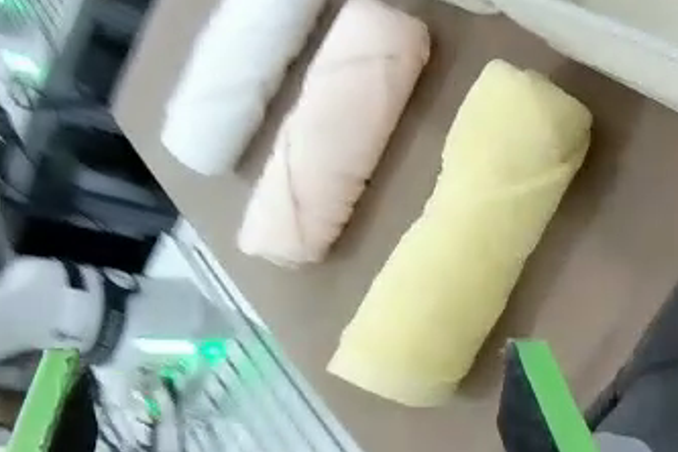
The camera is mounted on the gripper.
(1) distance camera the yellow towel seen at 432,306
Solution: Approximately 42.1 centimetres
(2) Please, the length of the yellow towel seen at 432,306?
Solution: Approximately 20.9 centimetres
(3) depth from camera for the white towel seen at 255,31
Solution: Approximately 64.5 centimetres
